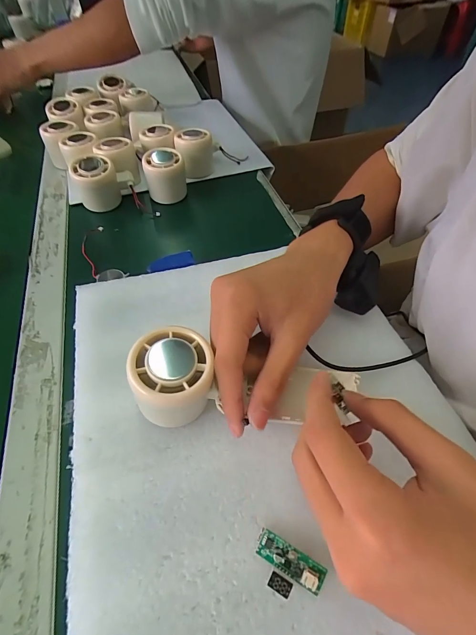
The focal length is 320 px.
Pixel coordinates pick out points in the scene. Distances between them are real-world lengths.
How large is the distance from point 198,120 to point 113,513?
2.493 feet

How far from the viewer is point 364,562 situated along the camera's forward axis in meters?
0.117

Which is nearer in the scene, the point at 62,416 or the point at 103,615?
the point at 103,615

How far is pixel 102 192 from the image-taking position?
425mm

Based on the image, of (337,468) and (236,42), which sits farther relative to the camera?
(236,42)

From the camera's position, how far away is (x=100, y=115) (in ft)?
1.749

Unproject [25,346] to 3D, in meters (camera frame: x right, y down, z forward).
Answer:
(-0.206, 0.028, 0.309)

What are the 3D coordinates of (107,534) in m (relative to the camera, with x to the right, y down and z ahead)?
(-0.077, 0.128, 0.189)

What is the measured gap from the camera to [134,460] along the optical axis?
217 millimetres

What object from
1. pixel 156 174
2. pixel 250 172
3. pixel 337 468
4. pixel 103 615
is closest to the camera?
pixel 337 468

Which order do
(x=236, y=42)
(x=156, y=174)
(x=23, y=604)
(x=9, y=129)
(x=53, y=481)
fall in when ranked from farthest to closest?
1. (x=9, y=129)
2. (x=236, y=42)
3. (x=156, y=174)
4. (x=53, y=481)
5. (x=23, y=604)

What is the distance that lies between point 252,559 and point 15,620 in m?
0.146

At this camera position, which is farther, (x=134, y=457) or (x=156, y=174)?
(x=156, y=174)

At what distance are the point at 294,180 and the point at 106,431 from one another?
2.468ft

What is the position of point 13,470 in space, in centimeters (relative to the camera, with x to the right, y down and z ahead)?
(-17.0, 11.5, 24.1)

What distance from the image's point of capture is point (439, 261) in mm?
230

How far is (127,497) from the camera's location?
201 millimetres

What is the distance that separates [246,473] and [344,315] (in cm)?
16.0

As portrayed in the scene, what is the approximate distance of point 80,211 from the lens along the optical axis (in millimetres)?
456

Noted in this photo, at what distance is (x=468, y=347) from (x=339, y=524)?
0.562 feet

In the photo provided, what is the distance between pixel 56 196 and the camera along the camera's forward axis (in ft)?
1.559

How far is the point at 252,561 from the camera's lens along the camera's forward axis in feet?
0.595

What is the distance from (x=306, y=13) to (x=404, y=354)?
0.753 m
